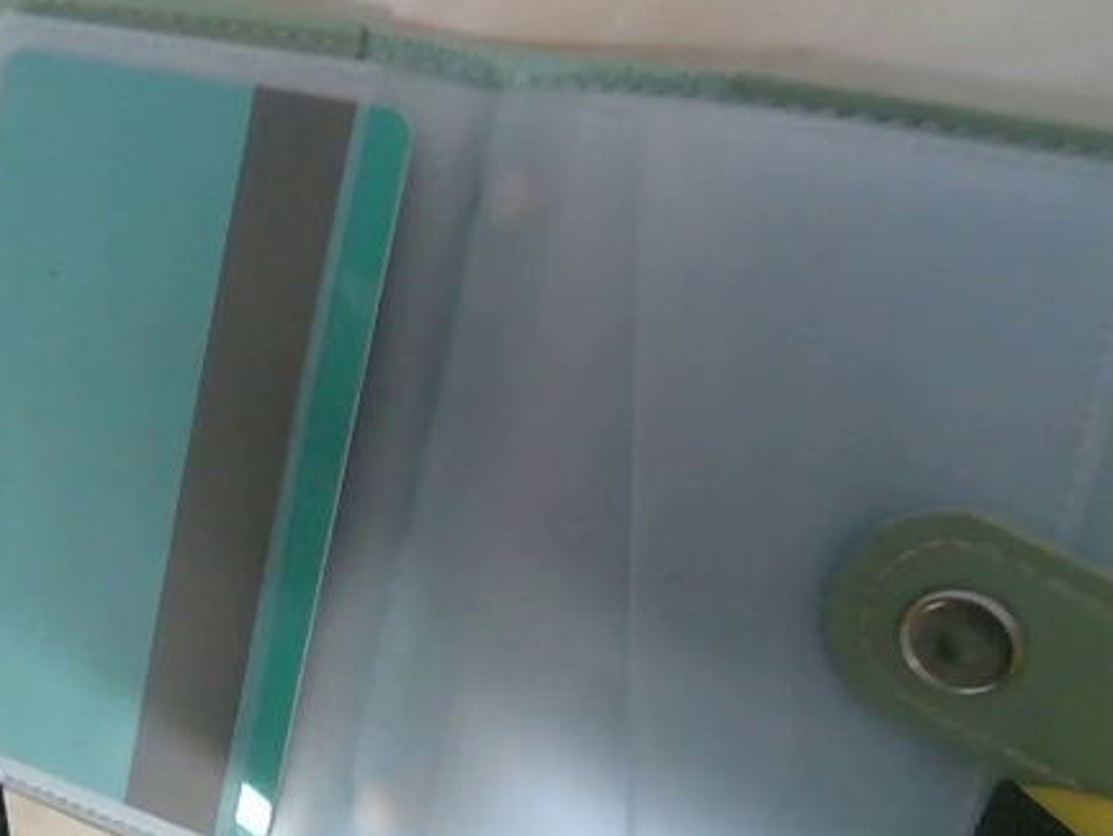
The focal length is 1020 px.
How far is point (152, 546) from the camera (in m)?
0.120
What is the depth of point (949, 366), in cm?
9.2
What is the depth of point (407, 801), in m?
0.112
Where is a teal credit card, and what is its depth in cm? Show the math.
Location: (178, 230)
Edges: (62, 791), (205, 75)
Apparent size = √((205 − 62)² + (791 − 75)²) = 730 px
Actual size ≈ 8.9 cm
Depth = focal length × actual size / apparent size = 1020 × 8.9 / 730 = 12.4 cm
